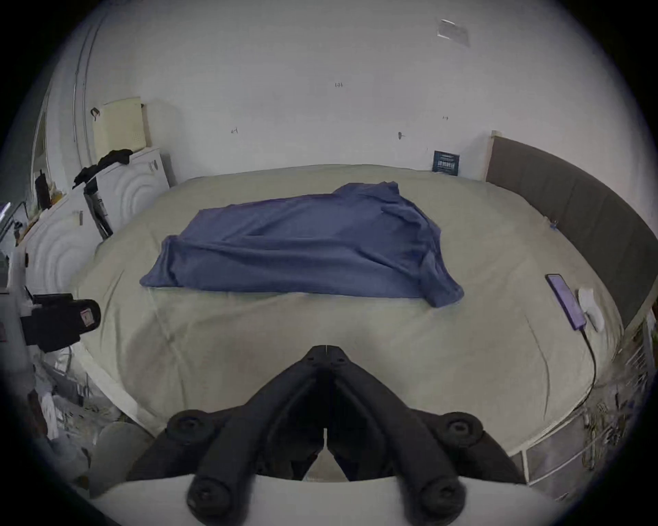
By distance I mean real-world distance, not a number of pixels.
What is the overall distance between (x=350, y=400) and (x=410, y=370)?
0.547ft

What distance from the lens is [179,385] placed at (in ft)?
0.541

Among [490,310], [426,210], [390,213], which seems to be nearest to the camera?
[490,310]

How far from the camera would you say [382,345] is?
0.217m

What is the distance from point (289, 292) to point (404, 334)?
0.172 metres

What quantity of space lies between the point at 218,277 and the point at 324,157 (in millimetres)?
971

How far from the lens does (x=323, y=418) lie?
0.270 feet

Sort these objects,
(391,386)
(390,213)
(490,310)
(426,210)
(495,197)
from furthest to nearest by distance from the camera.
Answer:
(495,197), (426,210), (390,213), (490,310), (391,386)

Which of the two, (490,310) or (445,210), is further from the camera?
(445,210)

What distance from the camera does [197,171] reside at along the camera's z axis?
1094mm

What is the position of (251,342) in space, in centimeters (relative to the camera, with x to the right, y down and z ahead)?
(-9.7, 9.9, 21.9)

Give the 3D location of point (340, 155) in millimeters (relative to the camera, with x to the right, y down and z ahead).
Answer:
(67, -615, 1001)

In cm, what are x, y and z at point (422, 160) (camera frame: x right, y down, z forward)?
(54.7, -60.7, 96.1)

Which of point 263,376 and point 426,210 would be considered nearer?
point 263,376

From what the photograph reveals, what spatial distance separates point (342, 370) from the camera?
0.260 ft

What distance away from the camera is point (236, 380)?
181mm

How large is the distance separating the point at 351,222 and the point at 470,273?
26.7 centimetres

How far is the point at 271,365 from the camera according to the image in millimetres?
198

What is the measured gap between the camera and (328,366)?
8.4 centimetres

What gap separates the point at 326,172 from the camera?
809 millimetres

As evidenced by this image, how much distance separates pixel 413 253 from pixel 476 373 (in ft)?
0.732

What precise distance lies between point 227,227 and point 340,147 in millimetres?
839
